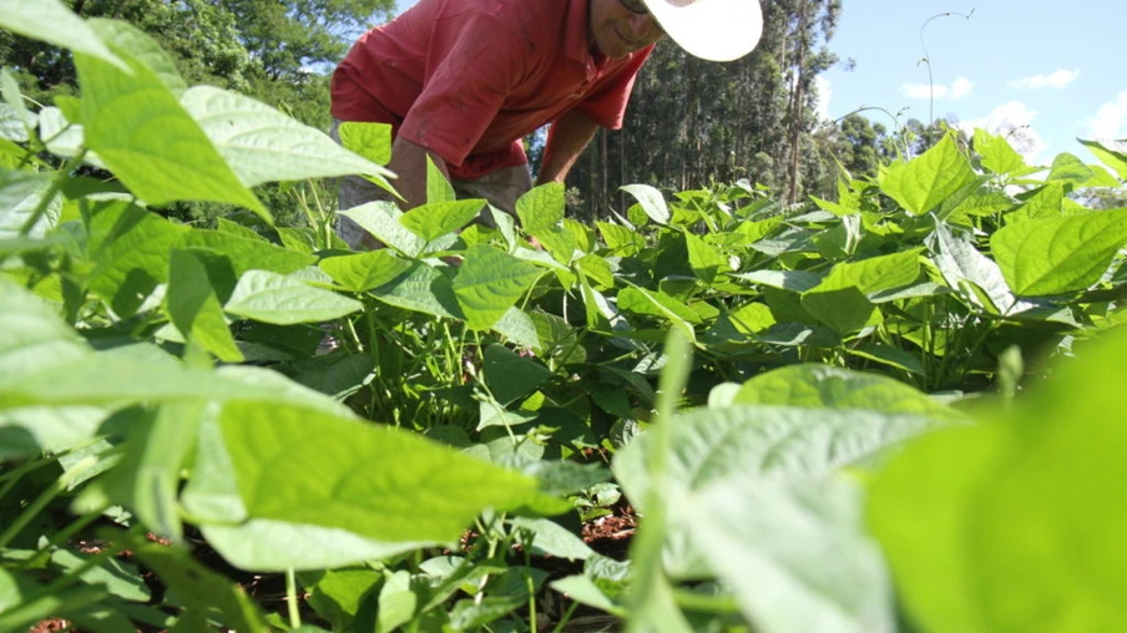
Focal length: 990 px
Which one's nearer, the sunlit leaf at pixel column 269, row 141 or the khaki pants?
Answer:
The sunlit leaf
Which object is physically larger, the sunlit leaf at pixel column 269, row 141 or the shirt sleeve at pixel column 464, row 84?
Answer:
The shirt sleeve
Find the real distance, not the image one, between the sunlit leaf at pixel column 269, row 141 and the shirt sleeve at pixel column 464, row 84. Answer in metres. A rough figure will do.
Answer:
About 1.0 m
